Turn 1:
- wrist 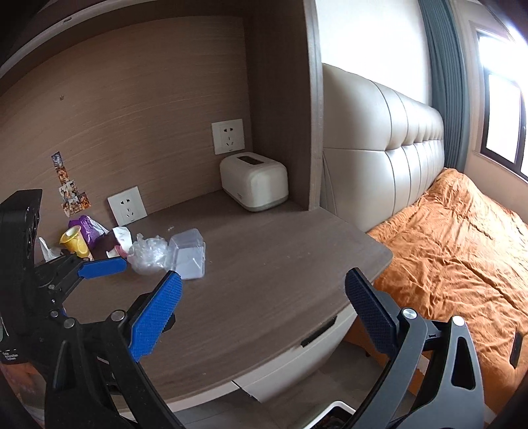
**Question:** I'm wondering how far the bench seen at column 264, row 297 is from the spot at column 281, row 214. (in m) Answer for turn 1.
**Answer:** 0.208 m

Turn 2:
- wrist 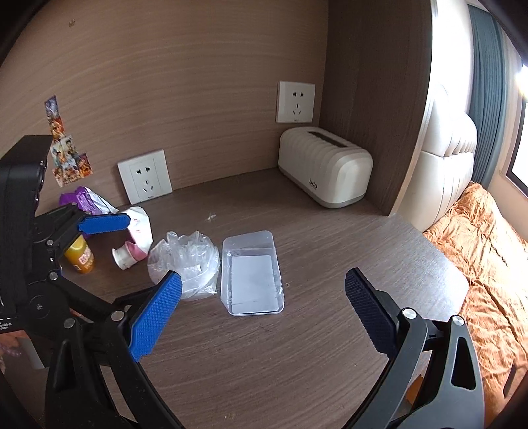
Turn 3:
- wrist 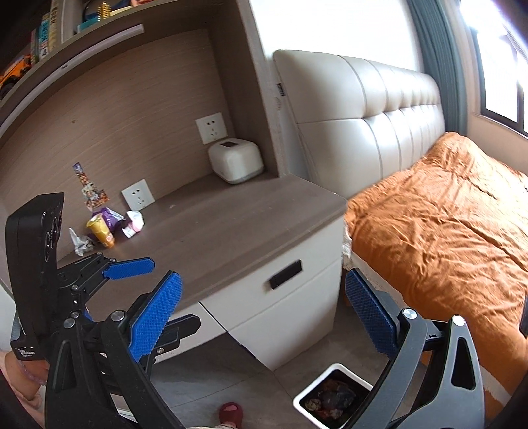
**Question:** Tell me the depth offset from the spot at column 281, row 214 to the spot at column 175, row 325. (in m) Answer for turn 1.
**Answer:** -0.210 m

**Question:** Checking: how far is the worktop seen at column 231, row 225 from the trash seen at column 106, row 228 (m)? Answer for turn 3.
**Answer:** 0.355 m

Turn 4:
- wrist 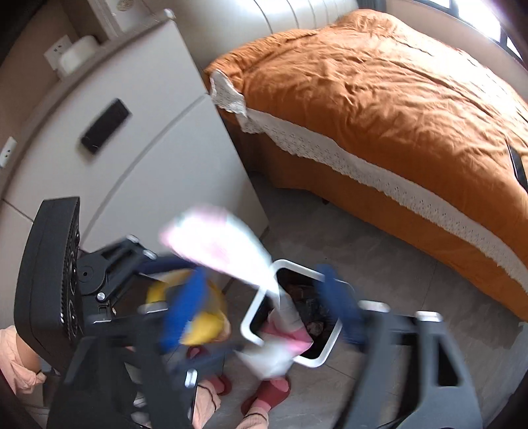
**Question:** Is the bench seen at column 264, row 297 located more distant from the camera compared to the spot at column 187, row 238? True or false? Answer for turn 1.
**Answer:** False

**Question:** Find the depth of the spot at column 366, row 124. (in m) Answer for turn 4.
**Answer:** 0.355 m

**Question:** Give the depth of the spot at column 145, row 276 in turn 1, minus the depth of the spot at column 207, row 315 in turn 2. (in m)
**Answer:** 0.111 m

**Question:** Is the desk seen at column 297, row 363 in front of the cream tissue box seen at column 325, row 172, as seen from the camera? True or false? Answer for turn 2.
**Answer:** True

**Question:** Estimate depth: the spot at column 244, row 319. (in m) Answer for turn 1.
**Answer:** 0.230 m

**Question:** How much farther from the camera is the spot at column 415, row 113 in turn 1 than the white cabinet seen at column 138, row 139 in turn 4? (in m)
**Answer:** 0.471 m

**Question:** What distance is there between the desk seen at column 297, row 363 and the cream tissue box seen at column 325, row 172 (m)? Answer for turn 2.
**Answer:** 0.253 m

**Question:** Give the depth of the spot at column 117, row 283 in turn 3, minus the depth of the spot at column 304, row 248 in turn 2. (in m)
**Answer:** 0.056 m

